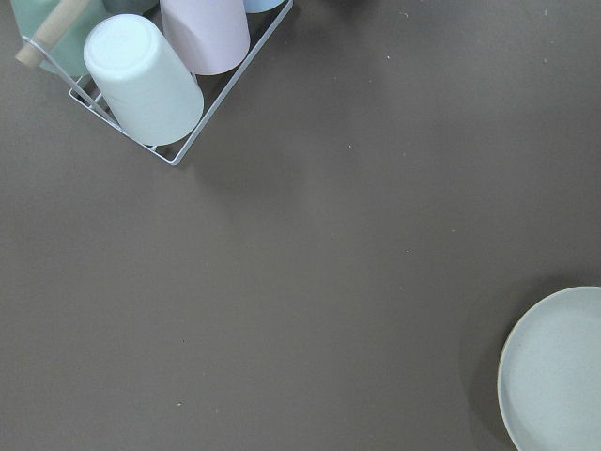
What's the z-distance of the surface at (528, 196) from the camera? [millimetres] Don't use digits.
Four hundred seventy-eight millimetres.

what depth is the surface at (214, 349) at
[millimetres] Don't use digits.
Four hundred forty-four millimetres.

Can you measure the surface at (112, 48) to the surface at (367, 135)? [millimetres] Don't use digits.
Two hundred sixty-seven millimetres.

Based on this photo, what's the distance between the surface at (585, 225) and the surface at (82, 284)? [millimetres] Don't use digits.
Five hundred thirty-nine millimetres.

